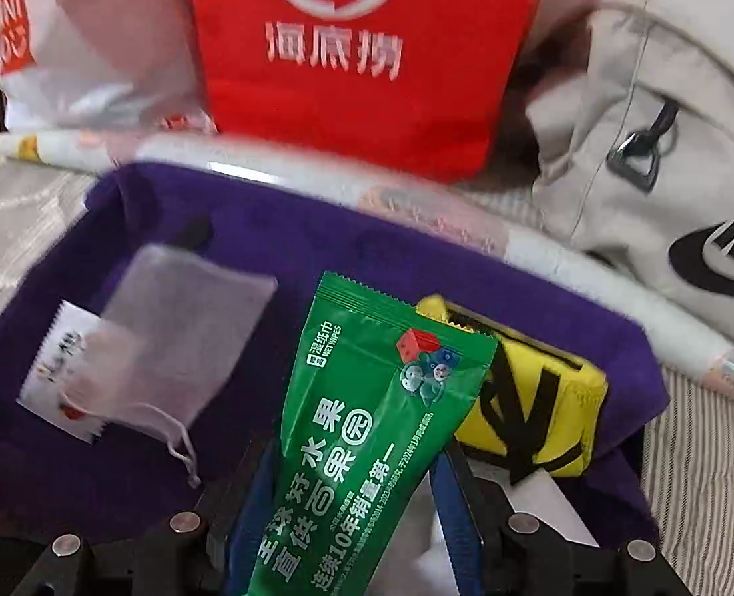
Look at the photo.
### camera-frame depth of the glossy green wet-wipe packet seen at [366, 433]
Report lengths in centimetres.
10.7 centimetres

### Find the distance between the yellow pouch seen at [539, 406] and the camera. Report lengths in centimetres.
16.5 centimetres

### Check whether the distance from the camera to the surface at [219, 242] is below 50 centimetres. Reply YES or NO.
YES

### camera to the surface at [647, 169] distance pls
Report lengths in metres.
0.194 metres

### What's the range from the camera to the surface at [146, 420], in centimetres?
15.0 centimetres

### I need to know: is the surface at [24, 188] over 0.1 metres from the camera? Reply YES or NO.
YES

